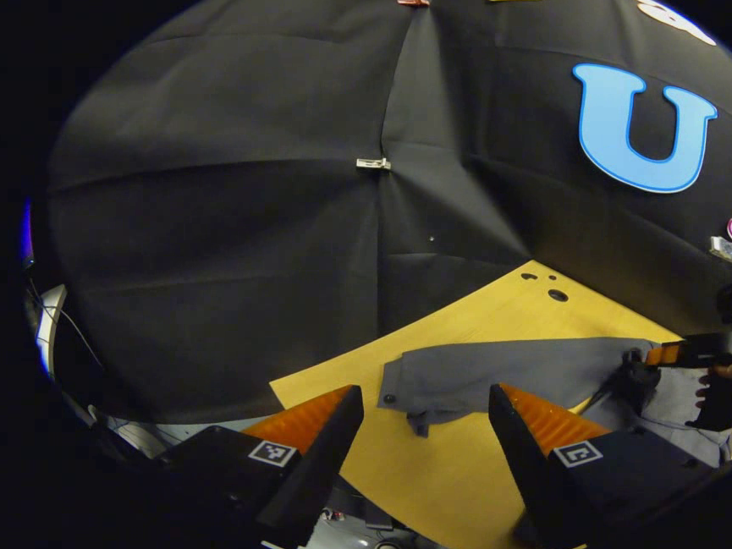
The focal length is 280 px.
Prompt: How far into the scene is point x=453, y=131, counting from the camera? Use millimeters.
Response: 647 mm

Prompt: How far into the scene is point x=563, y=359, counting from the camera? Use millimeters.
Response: 346 mm

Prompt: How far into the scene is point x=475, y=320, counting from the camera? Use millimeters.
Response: 471 mm

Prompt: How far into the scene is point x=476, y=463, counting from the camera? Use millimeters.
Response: 218 mm

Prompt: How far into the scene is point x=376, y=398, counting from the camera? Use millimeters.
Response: 320 mm

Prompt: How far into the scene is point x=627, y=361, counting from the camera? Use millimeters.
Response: 278 mm

